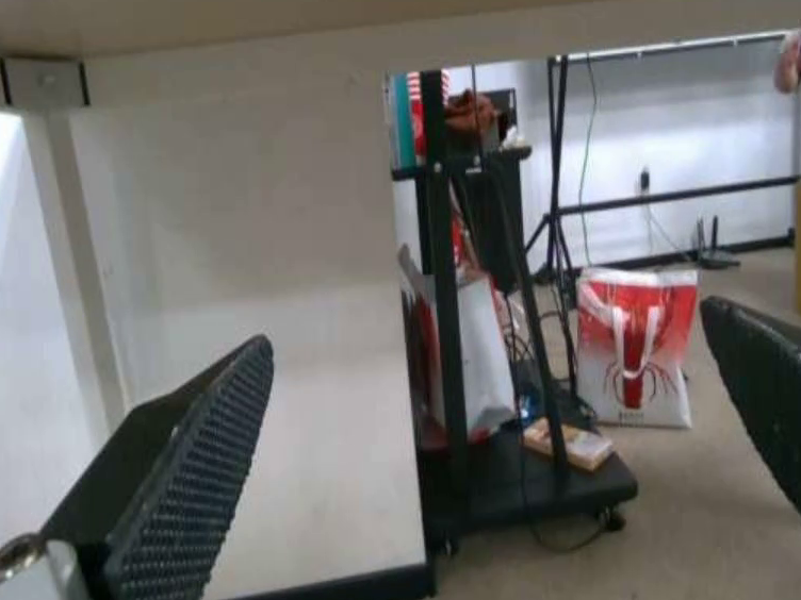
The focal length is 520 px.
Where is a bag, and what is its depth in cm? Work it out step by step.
Pixel: (633, 313)
Edge pixels: (578, 349), (685, 349)
Size in the image = 685 - 578 = 107 px
Real size ≈ 26.2 cm
Depth = focal length · real size / size in the image = 520 · 26.2 / 107 = 127.3 cm
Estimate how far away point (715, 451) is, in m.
1.236
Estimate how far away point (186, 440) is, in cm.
8.1
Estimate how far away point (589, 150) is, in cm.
296.2
